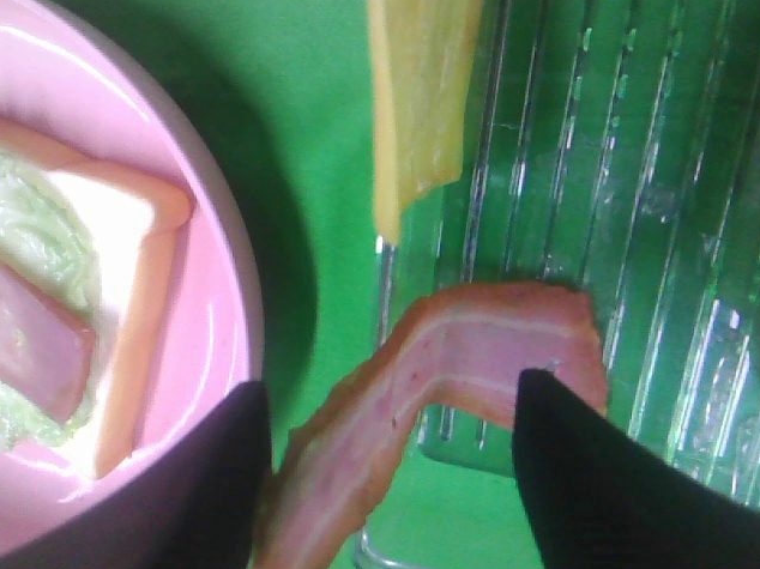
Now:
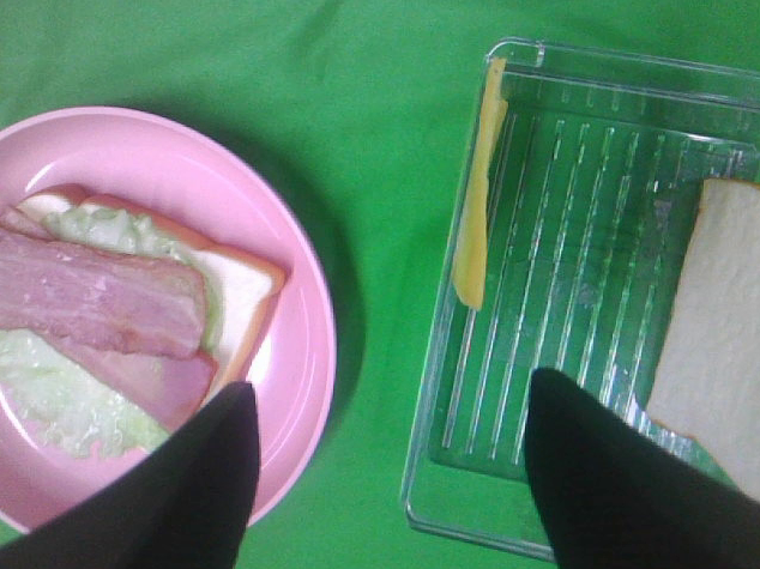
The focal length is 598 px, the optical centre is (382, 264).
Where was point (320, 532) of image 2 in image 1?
hidden
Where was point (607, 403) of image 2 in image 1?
[699, 372]
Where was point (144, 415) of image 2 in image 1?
[24, 399]
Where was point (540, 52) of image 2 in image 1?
out of view
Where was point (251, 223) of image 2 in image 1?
[131, 124]
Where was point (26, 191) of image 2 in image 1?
out of view
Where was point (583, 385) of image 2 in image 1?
[658, 346]
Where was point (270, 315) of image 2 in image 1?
[179, 259]
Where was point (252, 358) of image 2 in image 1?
[164, 320]
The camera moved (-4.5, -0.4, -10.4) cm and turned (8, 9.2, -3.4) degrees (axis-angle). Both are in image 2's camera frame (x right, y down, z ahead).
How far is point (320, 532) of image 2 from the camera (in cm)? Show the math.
Same point in image 1: hidden, so can't triangulate
Estimated depth ≈ 30.4 cm
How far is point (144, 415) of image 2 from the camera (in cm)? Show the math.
Same point in image 1: (24, 399)
Lens distortion: small
With the camera's turn undone = (24, 399) rotated by (-8, -9.2, 3.4) degrees = (-154, 485)
Parallax in x = -154 - 144 = -298 px
Pixels from centre = -154 - 382 = -536 px
Depth = (focal length * move right - pixels from centre * move ahead) / parallax = (598 * (-4.5) - (-536) * (-10.4)) / (-298) = (-2691 - 5574.4) / (-298) = -8265.4 / (-298) = 27.7 cm
